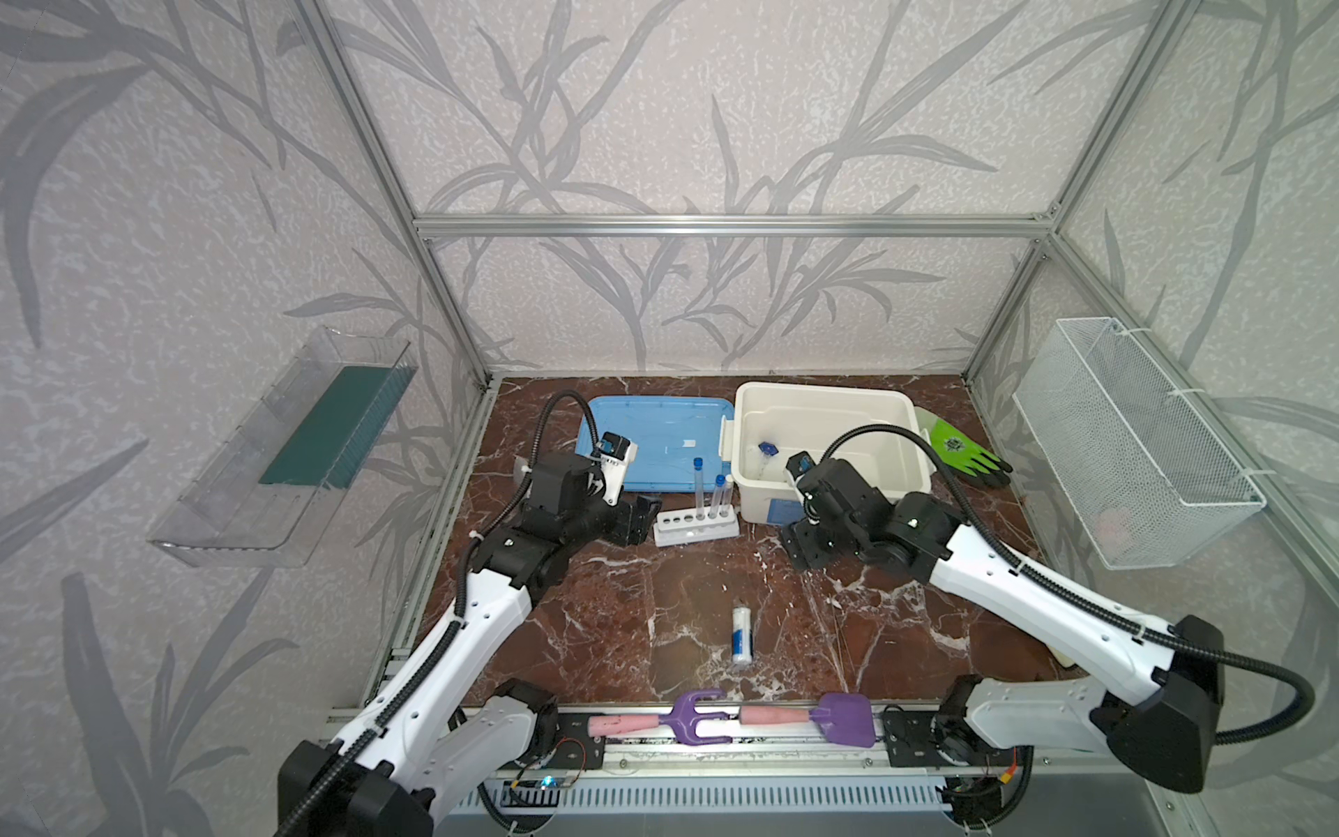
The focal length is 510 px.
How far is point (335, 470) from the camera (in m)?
0.62
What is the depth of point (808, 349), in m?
1.25
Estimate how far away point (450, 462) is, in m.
1.15
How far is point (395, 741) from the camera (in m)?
0.41
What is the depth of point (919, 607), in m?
0.89
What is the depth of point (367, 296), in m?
0.88
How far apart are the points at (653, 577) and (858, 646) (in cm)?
36.7
